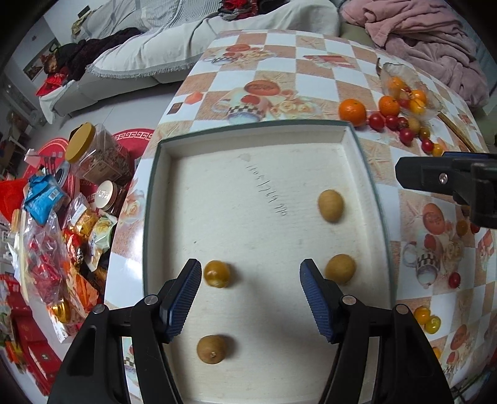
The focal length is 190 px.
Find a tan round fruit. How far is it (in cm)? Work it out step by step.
Position in the image: (330, 201)
Endpoints: (330, 189), (330, 222)
Size in pixels = 222 - 189 = 33 px
Physical size: about 2.8 cm
Distance from the camera = focal length * physical size / size in pixels = 190 * 2.8 / 33 = 16.1 cm
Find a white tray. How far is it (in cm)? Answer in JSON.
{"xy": [233, 195], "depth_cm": 18.6}
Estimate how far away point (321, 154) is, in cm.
19.3
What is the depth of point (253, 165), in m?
0.194
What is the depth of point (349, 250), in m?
0.160
